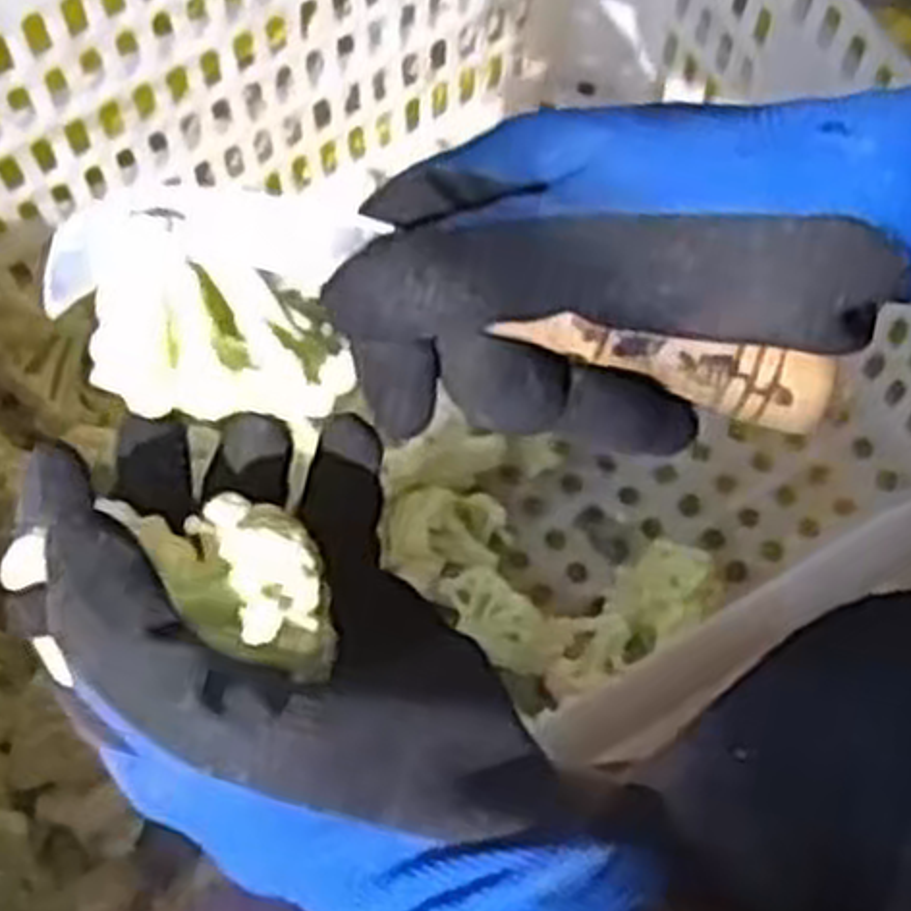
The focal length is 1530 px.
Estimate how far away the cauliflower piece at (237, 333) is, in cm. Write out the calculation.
Opposite edges: (88, 363), (353, 363)
Actual size ≈ 6.3 cm
Apparent size = 353 - 88 = 265 px
Depth = focal length * actual size / apparent size = 1530 * 6.3 / 265 = 36.4 cm
